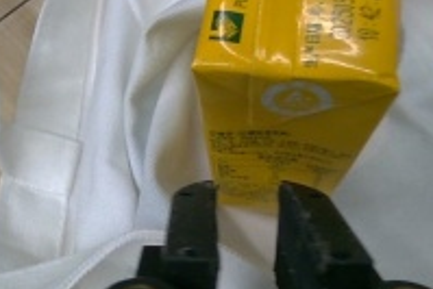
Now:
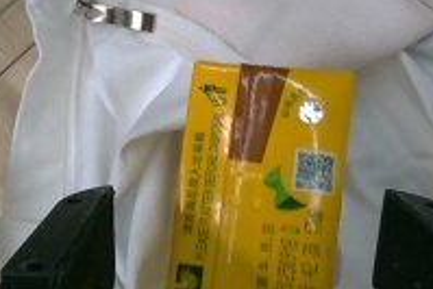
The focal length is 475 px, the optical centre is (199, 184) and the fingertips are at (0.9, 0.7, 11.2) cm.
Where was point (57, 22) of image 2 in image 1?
out of view
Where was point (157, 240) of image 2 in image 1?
[181, 129]
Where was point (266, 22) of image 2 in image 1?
out of view
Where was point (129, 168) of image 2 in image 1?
[154, 55]
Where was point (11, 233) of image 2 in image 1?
[22, 142]
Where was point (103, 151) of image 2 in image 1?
[126, 45]
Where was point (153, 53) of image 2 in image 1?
out of view
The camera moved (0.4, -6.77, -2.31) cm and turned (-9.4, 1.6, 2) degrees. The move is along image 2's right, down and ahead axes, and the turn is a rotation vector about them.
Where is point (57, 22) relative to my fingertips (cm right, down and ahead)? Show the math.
Match in image 1: out of view, so can't triangulate
Depth ~ 20.0 cm
Right of the camera = (x - centre x) * depth / focal length = (57 - 199) * 20.0 / 475 = -6.0 cm
Down from the camera = (y - centre y) * depth / focal length = (22 - 184) * 20.0 / 475 = -6.8 cm
From the fingertips = (right, down, depth) - fingertips = (-6.0, -6.8, 20.0) - (0.9, 0.7, 11.2) = (-6.9, -7.5, 8.8) cm
Is that point where the fingertips would close? no
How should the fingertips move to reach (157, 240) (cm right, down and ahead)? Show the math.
Match in image 1: (181, 129)
Lens distortion: small
Corrected for the turn = (181, 129) rotated by (9.4, -1.6, -2) degrees = (163, 49)
Parallax in y = 49 - 240 = -191 px
Pixels from centre = 49 - 184 = -135 px
Depth = (focal length * move down - pixels from centre * move ahead) / parallax = (475 * (-6.77) - (-135) * (-2.31)) / (-191) = (-3215.75 - 311.85) / (-191) = -3527.6 / (-191) = 18.5 cm
Right of the camera = (x - centre x) * depth / focal length = (157 - 199) * 18.5 / 475 = -1.6 cm
Down from the camera = (y - centre y) * depth / focal length = (240 - 184) * 18.5 / 475 = 2.2 cm
From the fingertips = (right, down, depth) - fingertips = (-1.6, 2.2, 18.5) - (0.9, 0.7, 11.2) = (-2.5, 1.5, 7.3) cm
Is that point where the fingertips would close? no
